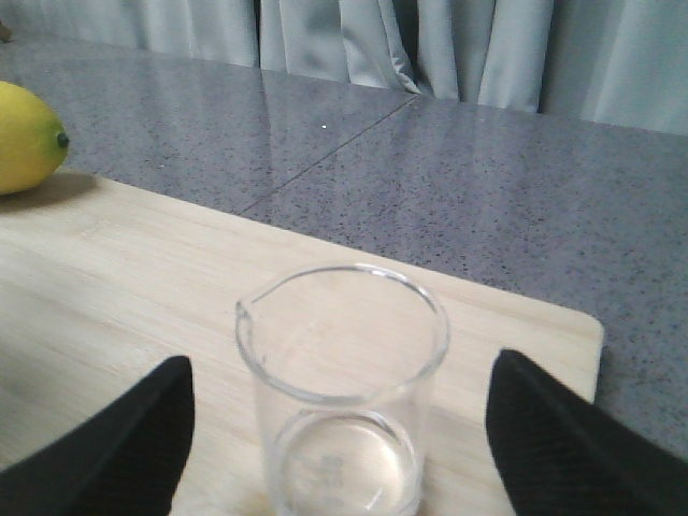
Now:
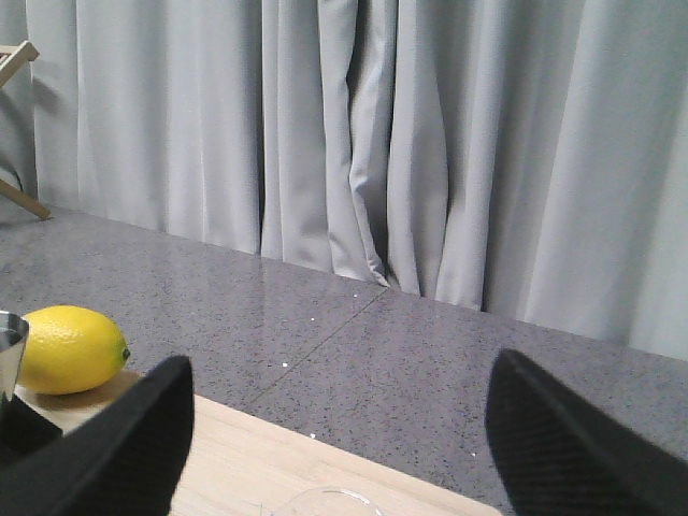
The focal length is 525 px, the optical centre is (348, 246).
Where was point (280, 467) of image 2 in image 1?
[277, 271]
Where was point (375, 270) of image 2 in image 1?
[402, 71]
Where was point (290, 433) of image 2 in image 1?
[292, 235]
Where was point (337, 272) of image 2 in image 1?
[354, 81]
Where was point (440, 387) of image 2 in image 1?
[491, 190]
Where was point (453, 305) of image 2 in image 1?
[501, 109]
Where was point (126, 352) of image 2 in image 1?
[62, 137]
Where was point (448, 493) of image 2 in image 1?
[518, 298]
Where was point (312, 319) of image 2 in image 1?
[323, 127]
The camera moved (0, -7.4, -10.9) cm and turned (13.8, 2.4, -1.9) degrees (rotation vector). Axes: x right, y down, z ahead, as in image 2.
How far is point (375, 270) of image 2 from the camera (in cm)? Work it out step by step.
Match in image 1: (402, 71)
Lens distortion: small
With the camera's turn undone = (402, 71) rotated by (-13.8, -2.4, 1.9) degrees = (381, 205)
Disparity in y = 205 − 270 = -65 px
Pixels from centre = 205 − 246 = -41 px
Depth = (focal length × move down − pixels from centre × move ahead) / disparity = (525 × (-7.4) − (-41) × (-10.9)) / (-65) = (-3885 − 446.9) / (-65) = -4331.9 / (-65) = 66.6 cm
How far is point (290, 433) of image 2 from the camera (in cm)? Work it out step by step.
Match in image 1: (292, 235)
Lens distortion: small
With the camera's turn undone = (292, 235) rotated by (-13.8, -2.4, 1.9) degrees = (266, 361)
Disparity in y = 361 − 433 = -72 px
Pixels from centre = 361 − 246 = 115 px
Depth = (focal length × move down − pixels from centre × move ahead) / disparity = (525 × (-7.4) − 115 × (-10.9)) / (-72) = (-3885 − (-1253.5)) / (-72) = -2631.5 / (-72) = 36.5 cm
